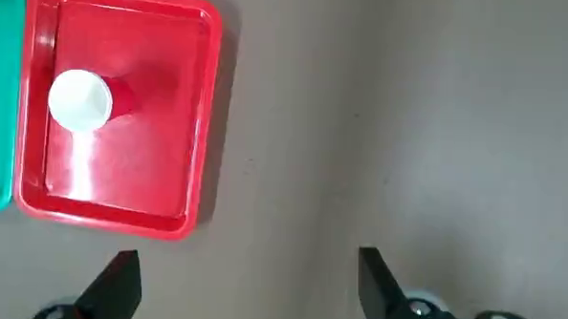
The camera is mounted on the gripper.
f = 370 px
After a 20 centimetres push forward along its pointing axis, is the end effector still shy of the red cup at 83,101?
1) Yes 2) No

1

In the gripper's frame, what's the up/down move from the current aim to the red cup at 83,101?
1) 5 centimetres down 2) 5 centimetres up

2

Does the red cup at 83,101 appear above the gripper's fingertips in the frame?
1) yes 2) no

1

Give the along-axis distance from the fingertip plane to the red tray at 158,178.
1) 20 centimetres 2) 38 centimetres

2

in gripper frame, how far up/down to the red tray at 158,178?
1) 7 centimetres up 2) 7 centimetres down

2

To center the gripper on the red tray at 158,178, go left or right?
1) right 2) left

2

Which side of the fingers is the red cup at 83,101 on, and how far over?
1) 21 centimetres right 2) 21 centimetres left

2

